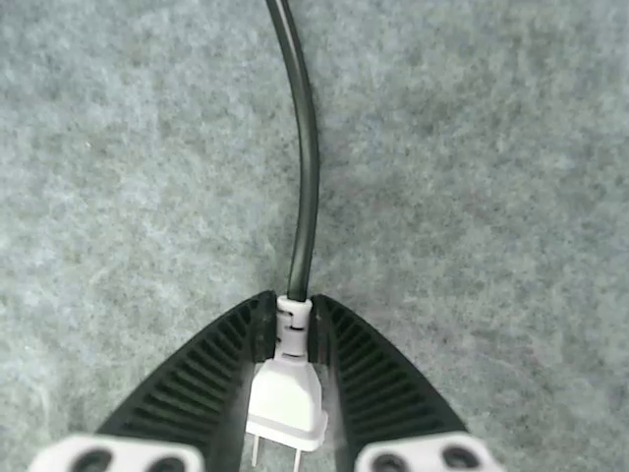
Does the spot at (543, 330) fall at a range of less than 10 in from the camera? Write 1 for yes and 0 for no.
1
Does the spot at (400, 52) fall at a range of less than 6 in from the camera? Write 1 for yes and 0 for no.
1
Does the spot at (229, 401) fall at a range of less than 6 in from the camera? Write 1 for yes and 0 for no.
1
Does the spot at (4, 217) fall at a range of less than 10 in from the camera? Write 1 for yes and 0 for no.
1
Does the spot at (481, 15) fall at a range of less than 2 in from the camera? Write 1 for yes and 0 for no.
0
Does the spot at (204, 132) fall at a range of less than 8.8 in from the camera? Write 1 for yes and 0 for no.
1
